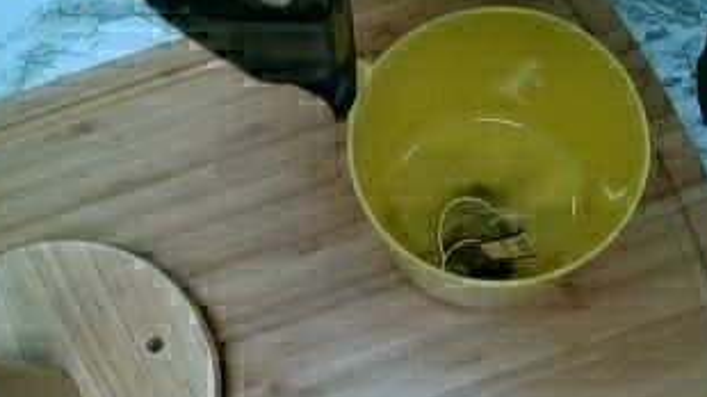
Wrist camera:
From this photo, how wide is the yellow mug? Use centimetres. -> 12 centimetres
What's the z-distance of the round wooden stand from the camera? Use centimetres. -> 29 centimetres
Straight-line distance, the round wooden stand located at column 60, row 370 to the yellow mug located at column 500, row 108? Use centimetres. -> 22 centimetres
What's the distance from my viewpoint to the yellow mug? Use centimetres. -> 32 centimetres
